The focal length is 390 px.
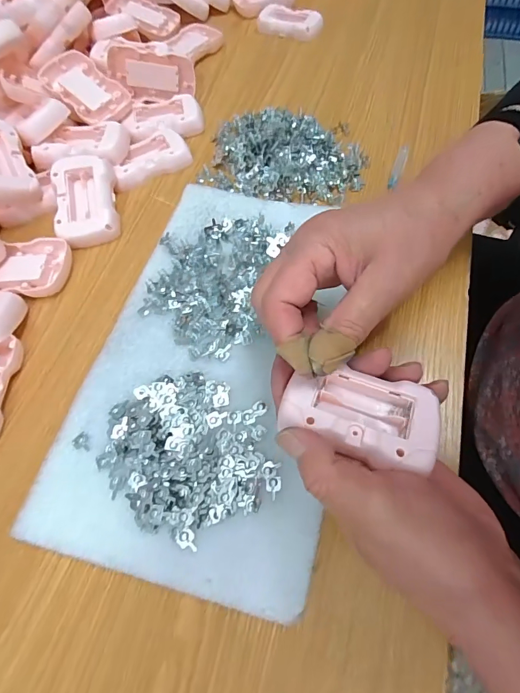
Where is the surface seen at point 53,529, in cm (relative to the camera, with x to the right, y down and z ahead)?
(-12.3, 10.9, 27.5)

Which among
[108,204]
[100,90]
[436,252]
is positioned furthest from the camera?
[100,90]

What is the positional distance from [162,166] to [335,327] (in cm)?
30.0

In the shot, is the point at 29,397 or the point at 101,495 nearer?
the point at 101,495

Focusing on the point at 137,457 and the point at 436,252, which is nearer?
the point at 436,252

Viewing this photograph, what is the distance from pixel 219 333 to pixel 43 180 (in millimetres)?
268

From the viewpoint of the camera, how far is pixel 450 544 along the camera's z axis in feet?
0.537

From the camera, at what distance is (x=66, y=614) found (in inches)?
10.56

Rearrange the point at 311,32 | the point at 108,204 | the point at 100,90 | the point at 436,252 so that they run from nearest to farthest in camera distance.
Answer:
the point at 436,252 → the point at 108,204 → the point at 100,90 → the point at 311,32

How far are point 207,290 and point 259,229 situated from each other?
72 millimetres

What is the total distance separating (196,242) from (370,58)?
362 millimetres

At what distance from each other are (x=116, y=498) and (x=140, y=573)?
1.83 inches

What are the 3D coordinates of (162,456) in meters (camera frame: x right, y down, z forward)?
(-0.060, 0.068, 0.276)

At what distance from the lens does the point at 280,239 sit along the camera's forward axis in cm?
32.3

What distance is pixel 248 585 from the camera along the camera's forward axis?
243mm

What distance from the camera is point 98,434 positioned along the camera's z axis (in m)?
0.293

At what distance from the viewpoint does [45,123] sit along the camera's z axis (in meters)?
0.398

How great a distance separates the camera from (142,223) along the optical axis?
0.390m

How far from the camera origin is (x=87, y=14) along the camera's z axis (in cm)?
42.3

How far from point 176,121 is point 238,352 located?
11.29 inches

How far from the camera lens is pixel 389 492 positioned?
0.571ft

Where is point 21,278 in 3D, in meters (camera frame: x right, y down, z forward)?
(-0.196, -0.062, 0.357)

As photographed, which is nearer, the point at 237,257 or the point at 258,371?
the point at 258,371
